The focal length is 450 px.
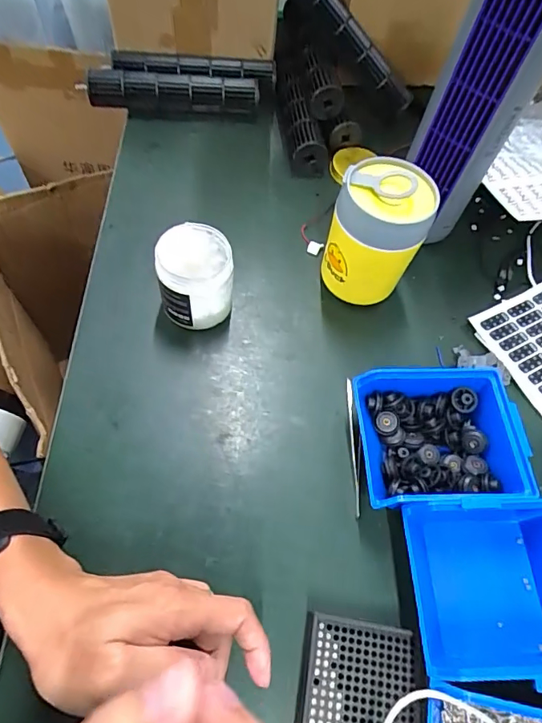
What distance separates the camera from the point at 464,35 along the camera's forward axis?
0.41 m

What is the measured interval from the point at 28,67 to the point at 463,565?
1.41 m

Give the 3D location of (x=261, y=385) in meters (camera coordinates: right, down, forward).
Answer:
(-0.009, 0.025, 0.458)

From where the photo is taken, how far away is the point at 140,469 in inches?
16.08

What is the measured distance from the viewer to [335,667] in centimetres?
33.6

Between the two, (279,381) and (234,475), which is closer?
(234,475)

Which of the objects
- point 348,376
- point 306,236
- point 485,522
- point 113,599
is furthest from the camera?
point 306,236

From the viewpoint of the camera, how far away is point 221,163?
24.89 inches

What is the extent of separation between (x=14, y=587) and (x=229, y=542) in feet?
0.54

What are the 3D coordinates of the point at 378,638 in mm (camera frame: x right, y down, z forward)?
(82, 211, 344)

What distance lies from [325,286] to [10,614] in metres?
0.41

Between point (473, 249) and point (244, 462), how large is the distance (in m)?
0.40

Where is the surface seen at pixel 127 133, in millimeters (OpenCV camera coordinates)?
(-201, -320, 635)

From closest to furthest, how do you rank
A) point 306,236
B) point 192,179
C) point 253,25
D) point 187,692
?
point 187,692 → point 306,236 → point 192,179 → point 253,25

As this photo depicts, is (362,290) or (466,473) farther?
(362,290)

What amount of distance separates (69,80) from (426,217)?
1.11 m

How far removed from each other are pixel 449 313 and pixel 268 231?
0.800 feet

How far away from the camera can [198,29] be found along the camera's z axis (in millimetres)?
747

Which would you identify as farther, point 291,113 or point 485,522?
point 291,113

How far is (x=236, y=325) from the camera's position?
48.6 centimetres

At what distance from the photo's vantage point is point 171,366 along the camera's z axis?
46.1 cm

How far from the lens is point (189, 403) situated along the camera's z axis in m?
0.44

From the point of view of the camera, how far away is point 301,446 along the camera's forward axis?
430 millimetres
